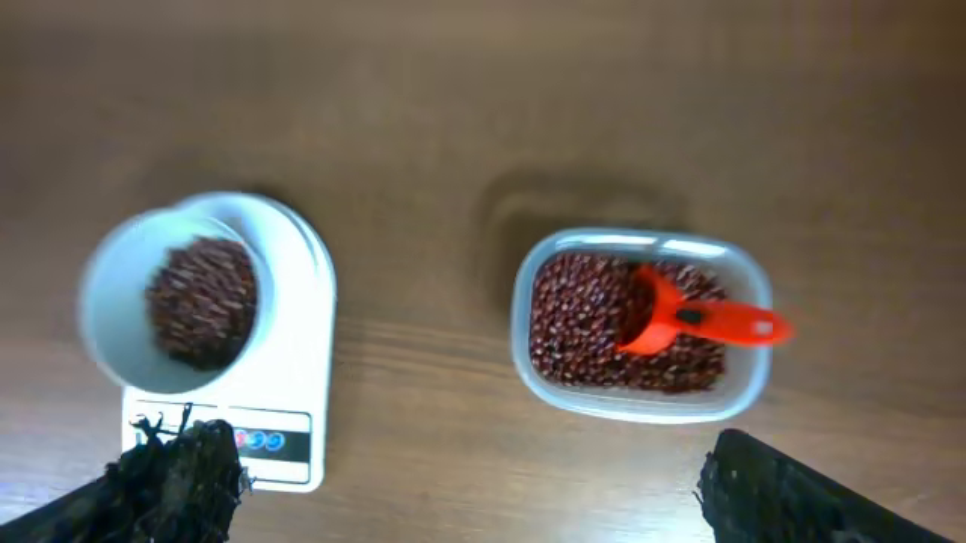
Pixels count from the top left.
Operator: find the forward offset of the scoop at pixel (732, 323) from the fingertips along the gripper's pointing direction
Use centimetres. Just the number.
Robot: 15.3
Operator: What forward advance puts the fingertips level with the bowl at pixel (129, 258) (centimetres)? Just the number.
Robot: 23.1
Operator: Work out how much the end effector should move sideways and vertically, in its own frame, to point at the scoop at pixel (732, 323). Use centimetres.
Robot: 13.4 right and 6.2 down
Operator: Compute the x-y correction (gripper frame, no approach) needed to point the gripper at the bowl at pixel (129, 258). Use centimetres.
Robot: 24.1 left and 5.9 down
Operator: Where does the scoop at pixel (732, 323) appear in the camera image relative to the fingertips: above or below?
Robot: above
